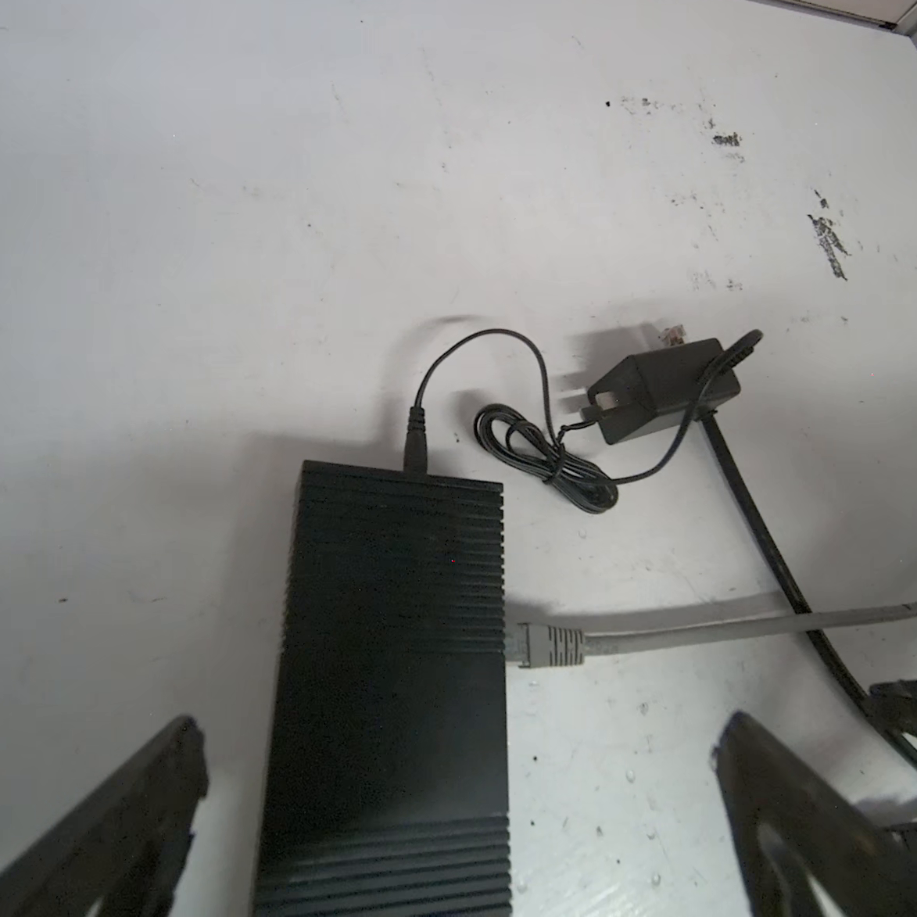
Query: where's the small black adapter relative to the fingertips? xyz in centimetres, axes x right, y up, z backward
Result: (8.2, 6.7, -11.1)
Query: Give the position of the switch in the camera frame (x right, y up, z backward), in centimetres.
Result: (-1.8, -6.1, -14.8)
